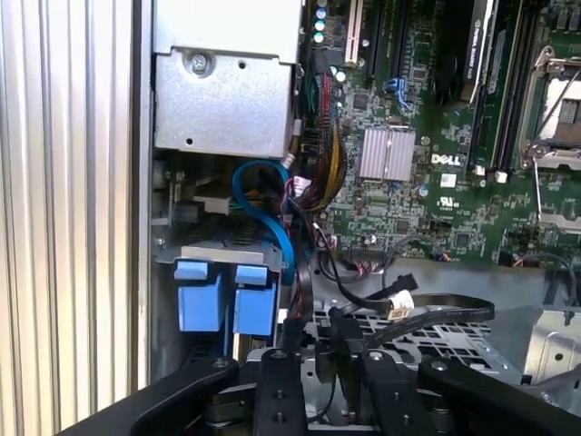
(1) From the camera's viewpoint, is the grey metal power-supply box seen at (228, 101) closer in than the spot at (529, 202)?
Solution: Yes
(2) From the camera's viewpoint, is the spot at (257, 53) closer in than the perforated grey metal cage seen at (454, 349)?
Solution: Yes
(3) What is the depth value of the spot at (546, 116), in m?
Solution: Around 0.305 meters
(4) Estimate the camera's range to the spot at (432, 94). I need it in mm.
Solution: Around 303 millimeters
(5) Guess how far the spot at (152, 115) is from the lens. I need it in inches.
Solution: Around 6.7 inches
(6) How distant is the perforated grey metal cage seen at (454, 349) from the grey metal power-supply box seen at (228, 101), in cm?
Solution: Around 26.4 centimeters
